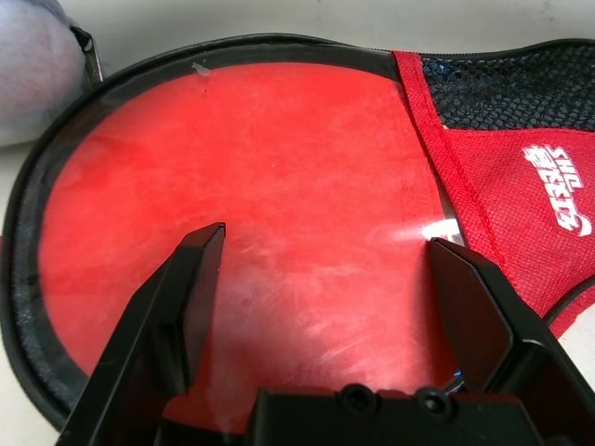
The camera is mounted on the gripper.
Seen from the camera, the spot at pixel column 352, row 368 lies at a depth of 0.11 meters.
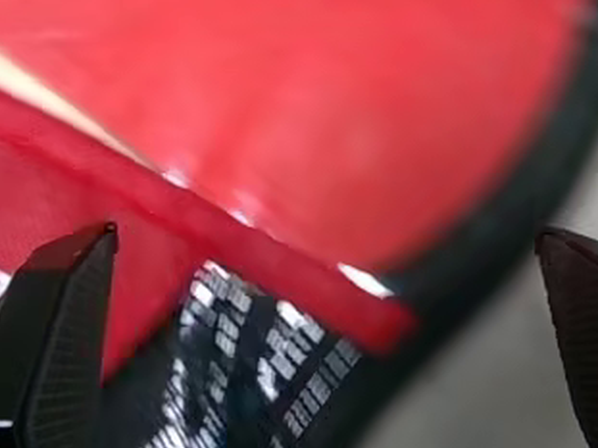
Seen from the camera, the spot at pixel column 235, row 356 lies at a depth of 0.19 meters.
